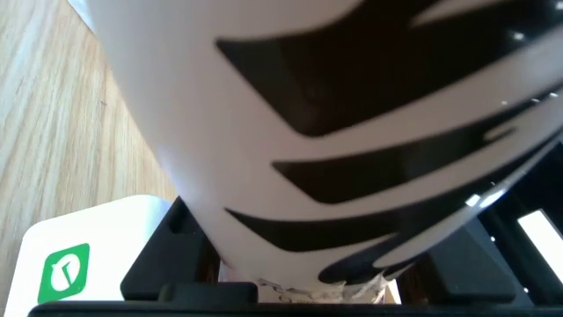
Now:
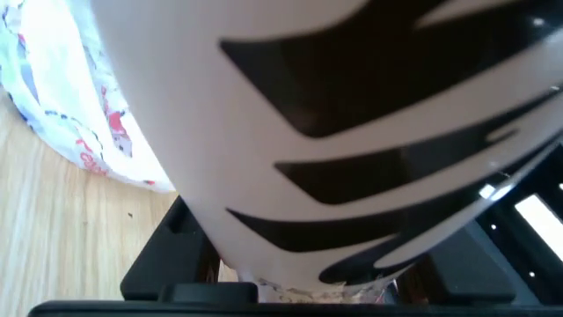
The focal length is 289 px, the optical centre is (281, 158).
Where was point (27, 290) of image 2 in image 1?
[25, 141]
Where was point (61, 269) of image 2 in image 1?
[70, 137]
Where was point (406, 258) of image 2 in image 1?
on the gripper
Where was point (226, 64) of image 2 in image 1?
moved
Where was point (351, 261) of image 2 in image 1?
on the gripper
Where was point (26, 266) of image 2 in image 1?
[26, 113]
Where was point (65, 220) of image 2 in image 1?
[79, 88]
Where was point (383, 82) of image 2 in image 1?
on the gripper
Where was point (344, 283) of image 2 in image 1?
on the gripper
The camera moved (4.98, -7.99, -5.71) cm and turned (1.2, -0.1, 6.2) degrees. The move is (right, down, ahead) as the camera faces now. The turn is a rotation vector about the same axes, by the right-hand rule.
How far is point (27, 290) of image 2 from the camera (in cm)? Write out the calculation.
In image 1: (25, 141)
Lens distortion: small
With the camera's turn undone = (25, 141) rotated by (-1.2, 0.1, -6.2) degrees = (26, 175)
Disparity in y = 175 − 290 = -115 px
Pixels from centre = 175 − 158 = 17 px
Depth = (focal length × move down − pixels from centre × move ahead) / disparity = (289 × (-7.99) − 17 × (-5.71)) / (-115) = (-2309.11 − (-97.07)) / (-115) = -2212.04 / (-115) = 19.2 cm
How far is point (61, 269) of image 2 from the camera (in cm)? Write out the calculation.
In image 1: (70, 137)
Lens distortion: small
With the camera's turn undone = (70, 137) rotated by (-1.2, 0.1, -6.2) degrees = (70, 166)
Disparity in y = 166 − 269 = -103 px
Pixels from centre = 166 − 158 = 8 px
Depth = (focal length × move down − pixels from centre × move ahead) / disparity = (289 × (-7.99) − 8 × (-5.71)) / (-103) = (-2309.11 − (-45.68)) / (-103) = -2263.43 / (-103) = 22.0 cm
